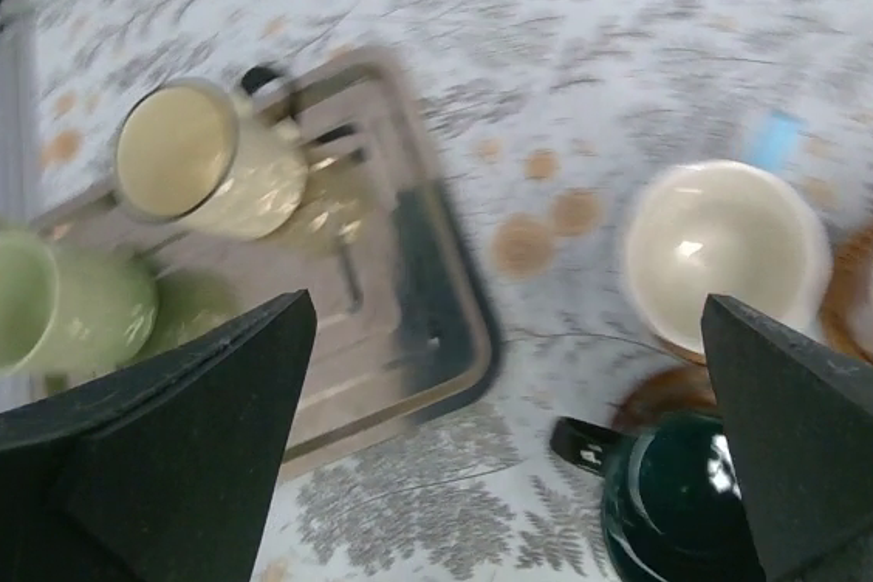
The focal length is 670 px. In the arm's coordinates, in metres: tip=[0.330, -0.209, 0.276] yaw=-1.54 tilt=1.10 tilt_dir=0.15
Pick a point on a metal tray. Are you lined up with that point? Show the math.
Metal tray: at (404, 347)
Going straight down, the gripper lands at: (610, 345)
Gap right in the picture ≈ -0.132 m
Gap up in the picture ≈ 0.000 m
Picture right, in the arm's axes = (cos(yaw), sin(yaw)) = (cos(-1.54), sin(-1.54)) = (0.031, -1.000)
Picture up, in the arm's axes = (-sin(yaw), cos(yaw)) = (1.000, 0.031)
Move = gap right * picture right + gap up * picture up = -0.132 * (0.031, -1.000) + 0.000 * (1.000, 0.031) = (-0.004, 0.132) m
Target = tip + move = (0.330, -0.209) + (-0.004, 0.132) = (0.326, -0.077) m
Length of the move = sqrt((-0.004)^2 + 0.132^2) = 0.132 m
Lined up (within 0.02 m)? 0.132 >= 0.02, so no
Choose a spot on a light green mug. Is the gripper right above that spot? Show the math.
Light green mug: at (50, 302)
Going straight down, the gripper lands at: (610, 345)
Gap right in the picture ≈ -0.326 m
Gap up in the picture ≈ 0.023 m
Picture right, in the arm's axes = (cos(yaw), sin(yaw)) = (cos(-1.54), sin(-1.54)) = (0.031, -1.000)
Picture up, in the arm's axes = (-sin(yaw), cos(yaw)) = (1.000, 0.031)
Move = gap right * picture right + gap up * picture up = -0.326 * (0.031, -1.000) + 0.023 * (1.000, 0.031) = (0.013, 0.327) m
Target = tip + move = (0.330, -0.209) + (0.013, 0.327) = (0.343, 0.118) m
Length of the move = sqrt(0.013^2 + 0.327^2) = 0.327 m
Lined up (within 0.02 m)? 0.327 >= 0.02, so no
